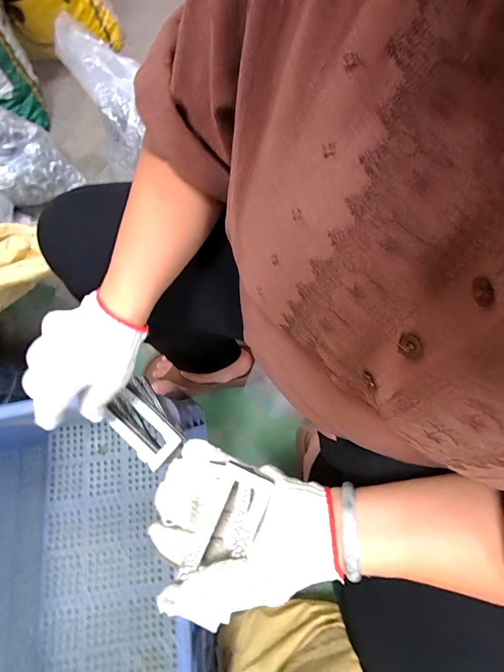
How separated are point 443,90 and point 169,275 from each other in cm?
25.7

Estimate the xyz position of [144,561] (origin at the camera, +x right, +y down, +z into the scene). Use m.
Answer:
(-0.208, 0.437, 0.662)

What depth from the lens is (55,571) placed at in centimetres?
65.7

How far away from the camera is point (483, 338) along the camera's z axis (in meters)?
0.14

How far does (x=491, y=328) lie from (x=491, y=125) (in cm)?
7.9

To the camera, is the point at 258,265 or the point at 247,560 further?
the point at 247,560

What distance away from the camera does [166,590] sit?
9.74 inches

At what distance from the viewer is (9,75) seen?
29.37 inches

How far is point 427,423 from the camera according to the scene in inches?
6.97

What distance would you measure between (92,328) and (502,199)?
0.33 meters

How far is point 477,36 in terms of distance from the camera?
0.347 feet

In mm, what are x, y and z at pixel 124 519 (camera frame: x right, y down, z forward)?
(-253, 365, 677)

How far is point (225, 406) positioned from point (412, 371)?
592mm

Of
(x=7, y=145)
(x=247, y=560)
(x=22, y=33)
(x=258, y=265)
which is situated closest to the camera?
(x=258, y=265)

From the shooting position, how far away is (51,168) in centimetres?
76.2

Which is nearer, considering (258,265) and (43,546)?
(258,265)

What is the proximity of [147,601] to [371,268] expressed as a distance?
0.76 meters

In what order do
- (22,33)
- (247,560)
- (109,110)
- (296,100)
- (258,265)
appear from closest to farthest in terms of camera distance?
(296,100)
(258,265)
(247,560)
(109,110)
(22,33)

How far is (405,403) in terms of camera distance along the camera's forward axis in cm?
18.1

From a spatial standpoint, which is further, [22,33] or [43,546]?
[22,33]

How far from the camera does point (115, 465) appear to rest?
703mm

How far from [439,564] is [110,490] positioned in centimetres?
63.6

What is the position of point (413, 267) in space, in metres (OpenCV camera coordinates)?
(0.078, -0.034, 0.153)
